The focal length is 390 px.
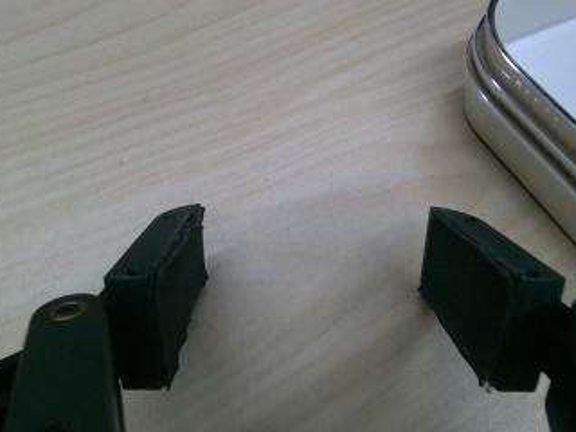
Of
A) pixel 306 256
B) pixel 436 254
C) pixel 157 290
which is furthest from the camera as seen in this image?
pixel 306 256

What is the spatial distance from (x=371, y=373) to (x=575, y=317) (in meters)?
0.05

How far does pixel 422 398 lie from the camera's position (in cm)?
9.8

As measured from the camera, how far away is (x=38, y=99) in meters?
0.14

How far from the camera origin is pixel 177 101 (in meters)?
0.14

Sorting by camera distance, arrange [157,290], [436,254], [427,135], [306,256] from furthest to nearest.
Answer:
[427,135] > [306,256] > [436,254] > [157,290]

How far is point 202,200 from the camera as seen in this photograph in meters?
0.12

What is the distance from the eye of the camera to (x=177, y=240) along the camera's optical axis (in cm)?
8.0

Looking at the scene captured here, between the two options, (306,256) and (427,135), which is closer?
(306,256)

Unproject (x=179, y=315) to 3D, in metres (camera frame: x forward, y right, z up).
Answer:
(0.078, -0.022, -0.020)

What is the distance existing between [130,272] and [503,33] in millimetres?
149

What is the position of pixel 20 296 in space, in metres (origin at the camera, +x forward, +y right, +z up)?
(0.105, -0.073, -0.022)

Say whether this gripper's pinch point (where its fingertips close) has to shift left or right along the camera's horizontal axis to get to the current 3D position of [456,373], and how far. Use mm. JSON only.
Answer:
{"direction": "right", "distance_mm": 35}

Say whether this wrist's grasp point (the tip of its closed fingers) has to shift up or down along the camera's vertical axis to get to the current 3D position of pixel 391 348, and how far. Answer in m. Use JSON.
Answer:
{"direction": "down", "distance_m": 0.027}

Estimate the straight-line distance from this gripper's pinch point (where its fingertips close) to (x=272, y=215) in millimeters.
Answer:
16

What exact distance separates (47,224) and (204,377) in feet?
0.22

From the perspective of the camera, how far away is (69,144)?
0.420 ft

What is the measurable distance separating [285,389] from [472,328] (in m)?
0.05

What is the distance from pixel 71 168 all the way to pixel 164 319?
8.0 centimetres

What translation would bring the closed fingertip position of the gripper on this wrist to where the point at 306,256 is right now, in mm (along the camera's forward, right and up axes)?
(0, -3, -4)

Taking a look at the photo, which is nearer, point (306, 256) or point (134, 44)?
point (306, 256)

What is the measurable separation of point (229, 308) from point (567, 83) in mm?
143

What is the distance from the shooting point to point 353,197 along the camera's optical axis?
0.404 ft

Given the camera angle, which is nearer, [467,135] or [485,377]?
[485,377]

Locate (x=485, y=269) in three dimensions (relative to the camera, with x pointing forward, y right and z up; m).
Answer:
(0.073, 0.036, -0.010)

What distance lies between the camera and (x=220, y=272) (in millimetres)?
110

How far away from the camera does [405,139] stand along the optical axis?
0.440 ft
